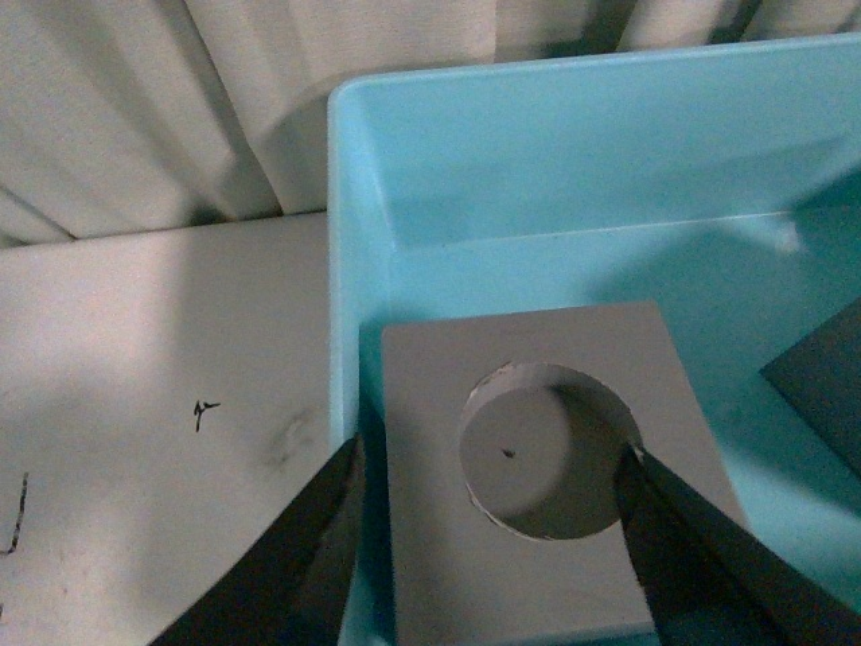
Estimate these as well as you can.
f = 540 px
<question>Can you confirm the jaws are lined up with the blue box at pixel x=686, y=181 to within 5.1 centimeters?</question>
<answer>No</answer>
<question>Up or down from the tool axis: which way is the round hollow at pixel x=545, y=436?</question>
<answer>Go down.</answer>
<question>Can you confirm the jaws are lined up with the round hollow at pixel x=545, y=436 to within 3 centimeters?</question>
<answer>No</answer>
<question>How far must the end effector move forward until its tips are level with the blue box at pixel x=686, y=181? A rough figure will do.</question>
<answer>About 19 centimeters.</answer>
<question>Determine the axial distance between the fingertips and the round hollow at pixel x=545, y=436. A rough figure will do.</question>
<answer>I'd say 5 centimeters.</answer>
